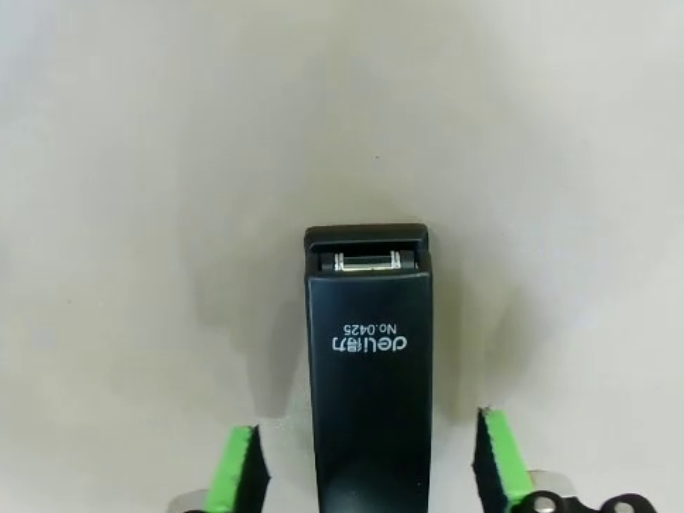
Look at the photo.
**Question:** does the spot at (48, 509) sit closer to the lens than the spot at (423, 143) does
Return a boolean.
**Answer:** False

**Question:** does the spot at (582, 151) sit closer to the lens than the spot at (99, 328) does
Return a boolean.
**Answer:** True

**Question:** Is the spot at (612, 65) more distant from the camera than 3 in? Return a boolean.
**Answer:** True

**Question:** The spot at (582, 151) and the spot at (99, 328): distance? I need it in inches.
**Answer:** 6.2 in.

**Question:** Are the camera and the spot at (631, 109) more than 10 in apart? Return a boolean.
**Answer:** False

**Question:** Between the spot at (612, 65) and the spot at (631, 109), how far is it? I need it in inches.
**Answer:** 0.5 in.

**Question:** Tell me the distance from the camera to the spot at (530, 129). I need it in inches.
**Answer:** 5.1 in.

